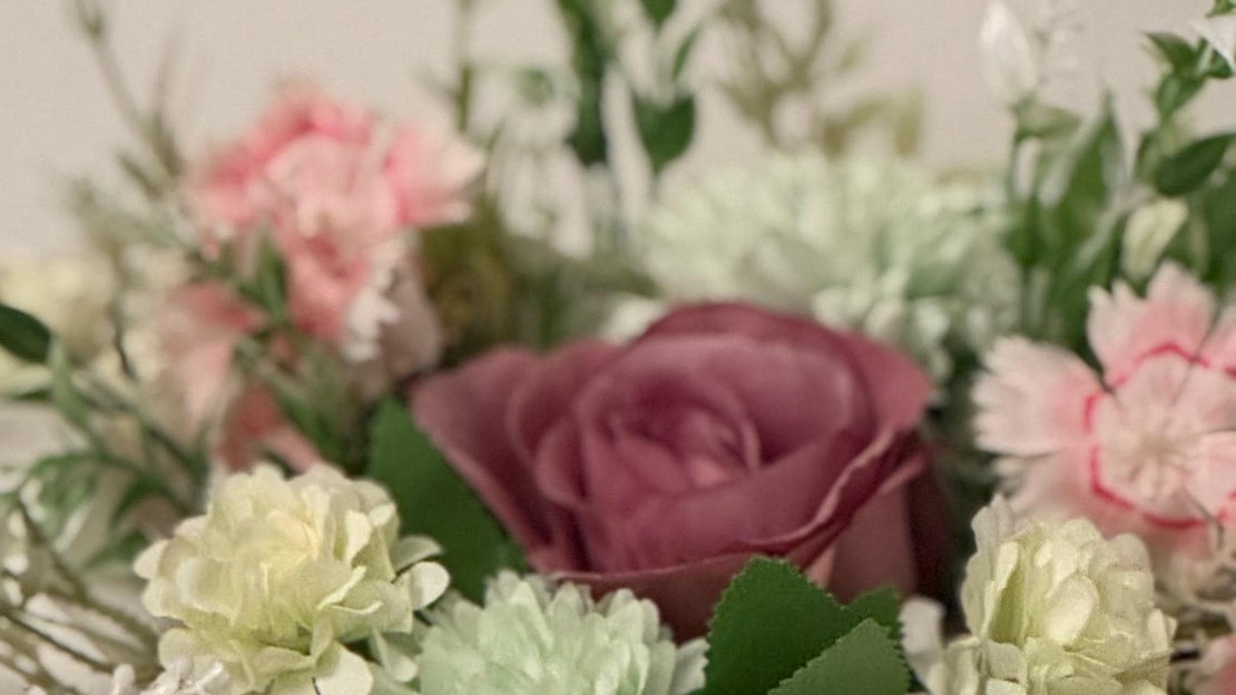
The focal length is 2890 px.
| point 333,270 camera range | 20 in |
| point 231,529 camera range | 16 in |
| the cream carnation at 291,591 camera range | 16 in |
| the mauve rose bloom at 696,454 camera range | 19 in |
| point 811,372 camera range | 19 in |
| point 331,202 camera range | 20 in |
